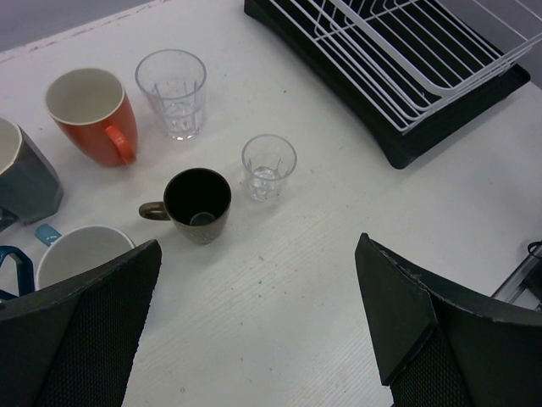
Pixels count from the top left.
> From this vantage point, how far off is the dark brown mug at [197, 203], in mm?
391 mm
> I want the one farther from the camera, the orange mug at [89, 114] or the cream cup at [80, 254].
the orange mug
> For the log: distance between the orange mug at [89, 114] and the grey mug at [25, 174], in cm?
10.0 cm
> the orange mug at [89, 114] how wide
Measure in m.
0.075 m
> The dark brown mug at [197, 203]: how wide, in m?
0.069 m
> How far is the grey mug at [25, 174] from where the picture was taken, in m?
0.320 m
